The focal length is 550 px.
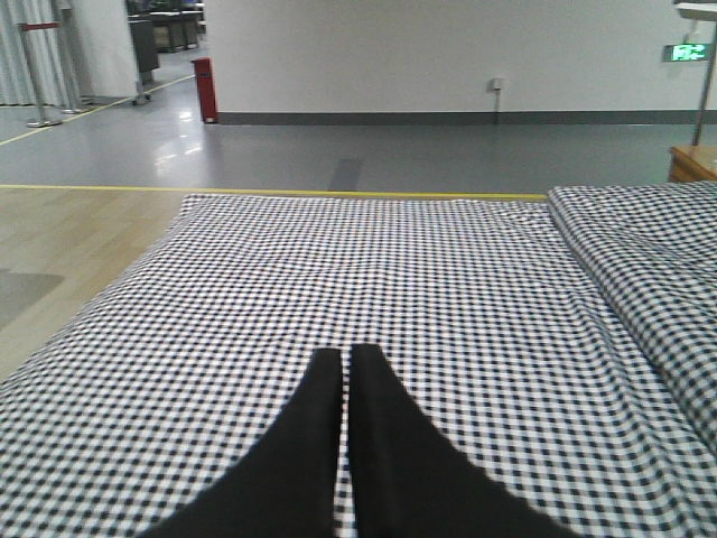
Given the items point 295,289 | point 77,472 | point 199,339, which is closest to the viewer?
point 77,472

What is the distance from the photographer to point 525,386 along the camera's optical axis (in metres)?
0.811

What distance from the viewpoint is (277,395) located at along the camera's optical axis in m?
0.800

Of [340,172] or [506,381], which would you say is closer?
[506,381]

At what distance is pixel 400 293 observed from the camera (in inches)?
42.25

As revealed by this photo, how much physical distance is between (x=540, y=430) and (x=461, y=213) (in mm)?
794

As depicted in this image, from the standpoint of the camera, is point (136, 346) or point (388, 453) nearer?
point (388, 453)

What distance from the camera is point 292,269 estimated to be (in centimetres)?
117.6

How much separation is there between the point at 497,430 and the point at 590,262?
52.4 cm

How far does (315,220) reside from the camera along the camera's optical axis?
1437 mm

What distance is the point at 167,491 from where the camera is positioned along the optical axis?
65.2 centimetres

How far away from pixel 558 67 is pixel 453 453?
4.580 meters

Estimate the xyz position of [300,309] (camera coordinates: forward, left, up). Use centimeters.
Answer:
(101.9, 7.8, -11.8)

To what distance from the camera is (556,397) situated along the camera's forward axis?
786mm

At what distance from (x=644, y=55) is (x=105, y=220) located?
12.455 feet

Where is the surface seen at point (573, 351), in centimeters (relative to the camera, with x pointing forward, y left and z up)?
(88.6, -36.4, -16.7)

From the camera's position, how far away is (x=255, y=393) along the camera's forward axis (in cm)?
80.3

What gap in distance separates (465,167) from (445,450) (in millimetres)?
3485

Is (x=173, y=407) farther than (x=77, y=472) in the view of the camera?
Yes

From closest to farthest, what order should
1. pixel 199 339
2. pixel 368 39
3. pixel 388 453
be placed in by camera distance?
pixel 388 453 < pixel 199 339 < pixel 368 39

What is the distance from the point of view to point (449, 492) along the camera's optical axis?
2.66 inches

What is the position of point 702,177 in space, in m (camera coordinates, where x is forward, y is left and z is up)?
(1.753, -1.128, 0.215)

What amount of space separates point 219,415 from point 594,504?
0.474m
